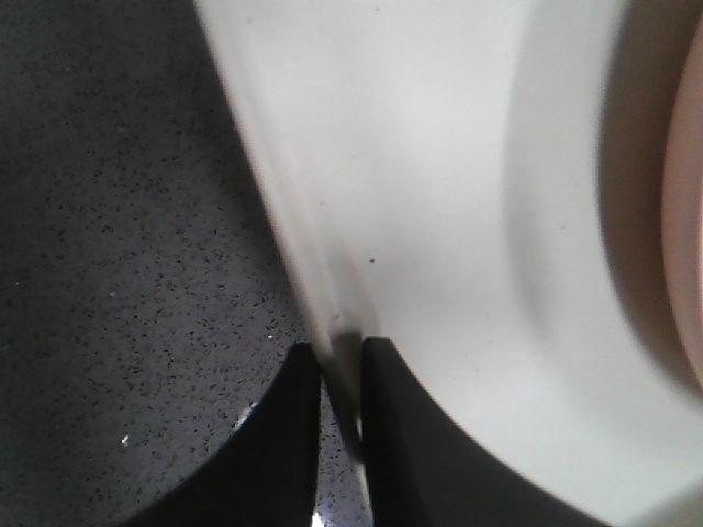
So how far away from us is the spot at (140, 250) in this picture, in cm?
Looks like 26.3 cm.

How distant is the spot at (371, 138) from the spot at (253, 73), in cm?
It's about 3.0 cm.

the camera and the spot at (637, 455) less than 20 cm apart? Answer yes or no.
Yes.

